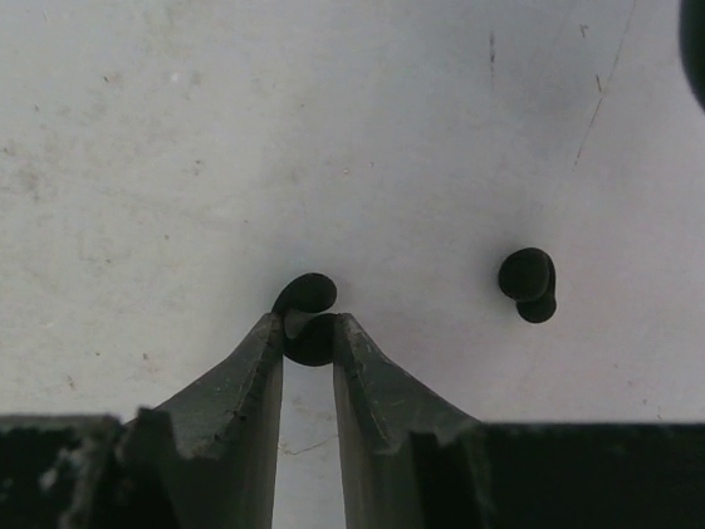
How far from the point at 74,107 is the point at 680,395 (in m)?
0.275

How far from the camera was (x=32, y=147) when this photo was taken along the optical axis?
119 millimetres

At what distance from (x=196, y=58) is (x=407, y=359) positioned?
0.114 metres

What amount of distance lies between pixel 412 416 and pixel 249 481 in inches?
0.98

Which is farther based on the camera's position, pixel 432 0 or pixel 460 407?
pixel 460 407

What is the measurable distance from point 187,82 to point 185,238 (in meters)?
0.040

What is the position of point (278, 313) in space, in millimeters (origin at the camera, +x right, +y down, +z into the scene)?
(-22, 14, 154)

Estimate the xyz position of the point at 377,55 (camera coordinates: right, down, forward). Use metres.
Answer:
(0.007, -0.059, 0.153)

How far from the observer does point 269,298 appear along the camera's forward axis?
156 millimetres

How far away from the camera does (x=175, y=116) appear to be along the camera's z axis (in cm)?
13.2

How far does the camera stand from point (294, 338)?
15.5 centimetres

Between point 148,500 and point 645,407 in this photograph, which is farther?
point 645,407

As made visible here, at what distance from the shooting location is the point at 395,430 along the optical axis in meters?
0.073

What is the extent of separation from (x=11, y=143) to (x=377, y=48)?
9.8cm

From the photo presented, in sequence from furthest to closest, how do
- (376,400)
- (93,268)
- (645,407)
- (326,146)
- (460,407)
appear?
(645,407)
(460,407)
(326,146)
(93,268)
(376,400)

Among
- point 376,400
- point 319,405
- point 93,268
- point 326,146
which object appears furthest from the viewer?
point 319,405

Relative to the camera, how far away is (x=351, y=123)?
6.07 inches

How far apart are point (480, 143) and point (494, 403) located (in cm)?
9.7

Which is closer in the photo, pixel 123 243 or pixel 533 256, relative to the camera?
pixel 123 243

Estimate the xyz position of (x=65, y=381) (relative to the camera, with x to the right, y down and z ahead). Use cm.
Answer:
(-7.5, 3.1, 13.5)

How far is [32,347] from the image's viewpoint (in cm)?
13.0

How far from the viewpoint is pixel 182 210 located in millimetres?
139

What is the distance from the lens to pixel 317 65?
14.6 centimetres
